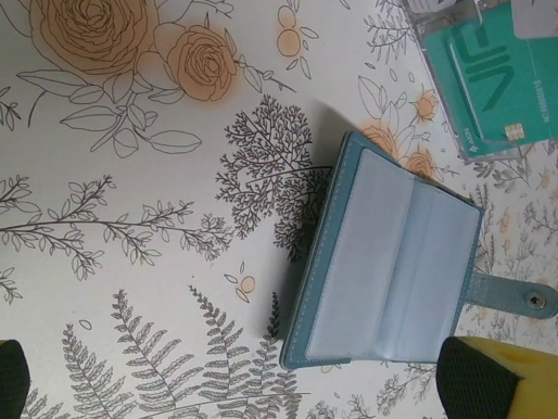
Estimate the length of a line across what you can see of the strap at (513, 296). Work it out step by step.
True size ≈ 2.0 cm
Edges: (511, 312), (517, 281)
Apparent size = √((517 - 511)² + (312 - 281)²) = 32 px
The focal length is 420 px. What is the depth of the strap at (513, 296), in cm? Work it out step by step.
Depth = focal length · true size / apparent size = 420 · 2.0 / 32 = 26.2 cm
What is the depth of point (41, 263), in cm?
13.2
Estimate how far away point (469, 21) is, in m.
0.206
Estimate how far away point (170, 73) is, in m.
0.148
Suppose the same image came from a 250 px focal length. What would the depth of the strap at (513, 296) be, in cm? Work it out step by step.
Depth = focal length · true size / apparent size = 250 · 2.0 / 32 = 15.6 cm
